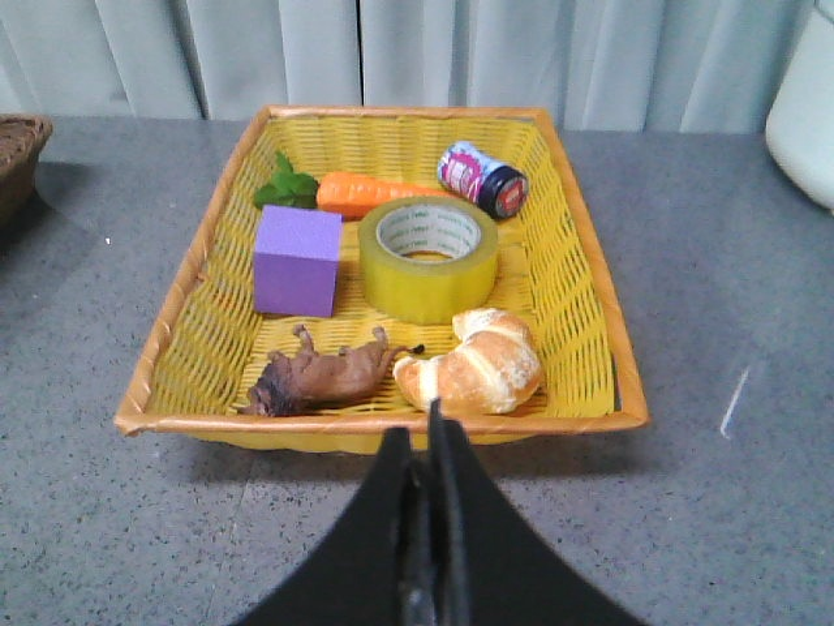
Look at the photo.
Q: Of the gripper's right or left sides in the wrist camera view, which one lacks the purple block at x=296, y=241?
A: right
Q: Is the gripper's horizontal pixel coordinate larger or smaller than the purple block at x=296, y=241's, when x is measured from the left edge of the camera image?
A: larger
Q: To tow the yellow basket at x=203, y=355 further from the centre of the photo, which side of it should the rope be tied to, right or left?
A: left
